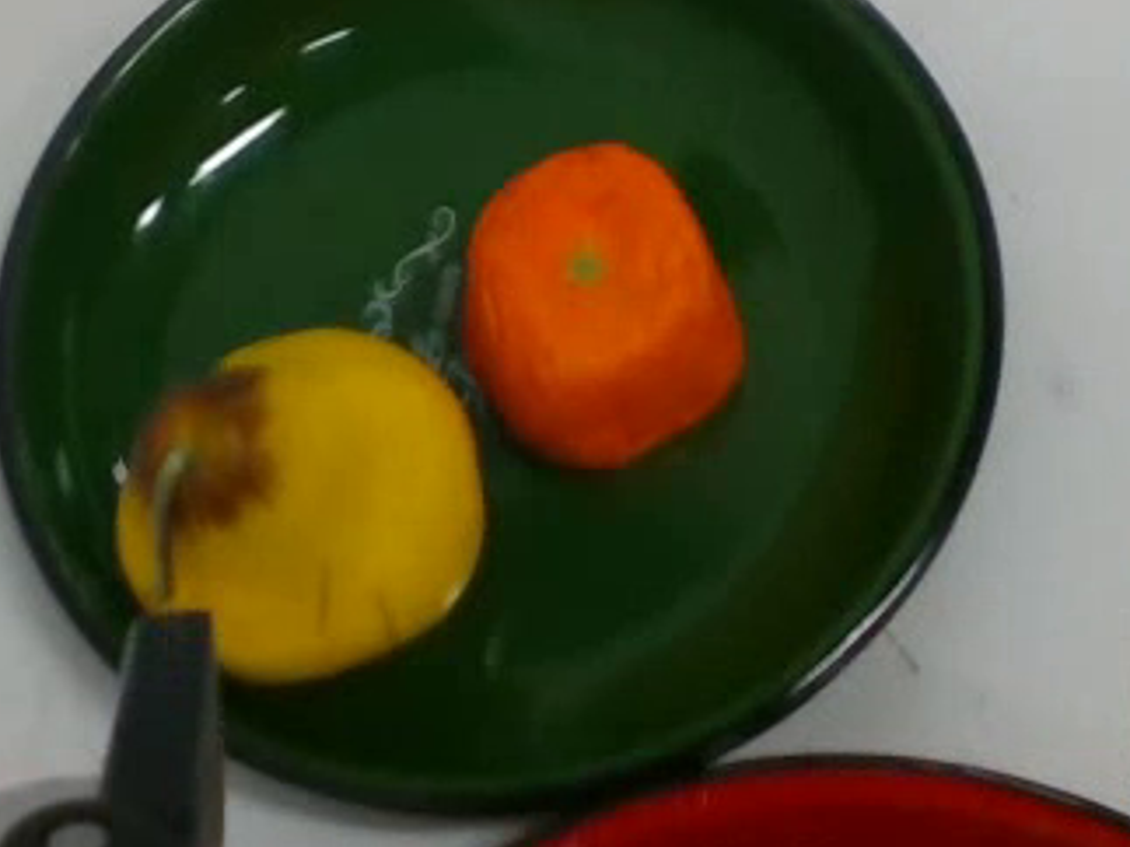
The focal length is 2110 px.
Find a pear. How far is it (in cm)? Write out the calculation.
Location: (309, 502)
Edges: (133, 590), (468, 423)
Size in the image = sqrt((468 - 133)^2 + (590 - 423)^2) = 374 px
True size ≈ 7.8 cm
Depth = focal length * true size / size in the image = 2110 * 7.8 / 374 = 44.0 cm
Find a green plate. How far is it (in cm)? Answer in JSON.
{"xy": [792, 29], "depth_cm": 49.5}
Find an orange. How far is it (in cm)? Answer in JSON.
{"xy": [603, 309], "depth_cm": 44.1}
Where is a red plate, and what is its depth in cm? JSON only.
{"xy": [1037, 841], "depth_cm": 39.9}
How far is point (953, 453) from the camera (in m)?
0.436
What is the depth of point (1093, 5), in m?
0.504
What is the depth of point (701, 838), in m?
0.410
